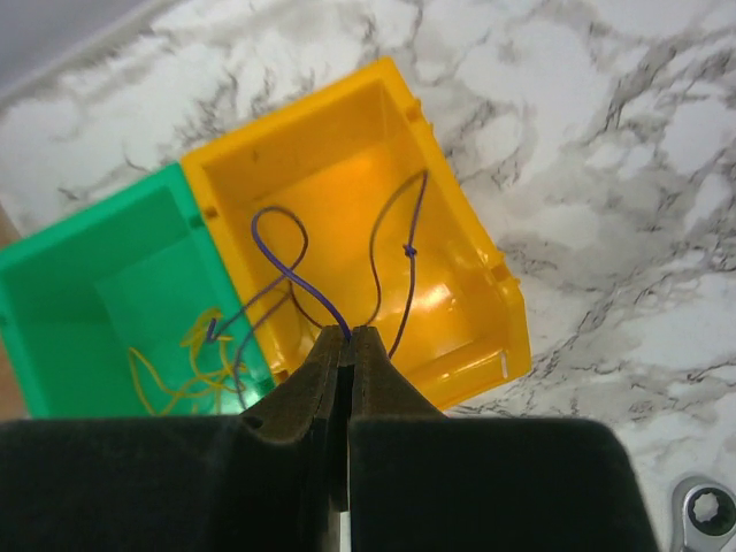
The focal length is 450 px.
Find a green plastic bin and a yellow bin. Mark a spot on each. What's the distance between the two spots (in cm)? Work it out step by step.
Green plastic bin: pixel (123, 275), depth ≈ 30.2 cm
Yellow bin: pixel (326, 158), depth ≈ 28.2 cm
Offset across the image ≈ 15.7 cm
Depth offset = 30.2 − 28.2 = 2.0 cm
Distance = √(offset across the image² + depth offset²) = √(15.7² + 2.0²) = 15.8 cm
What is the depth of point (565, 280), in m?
0.283
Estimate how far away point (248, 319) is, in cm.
21.4
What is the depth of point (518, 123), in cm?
29.5
